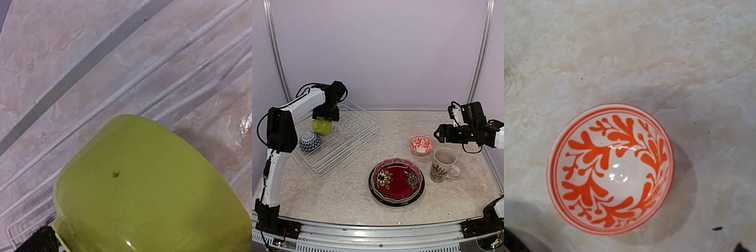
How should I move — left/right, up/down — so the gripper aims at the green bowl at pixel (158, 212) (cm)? 0.1 centimeters left and 2.1 centimeters up should do it.
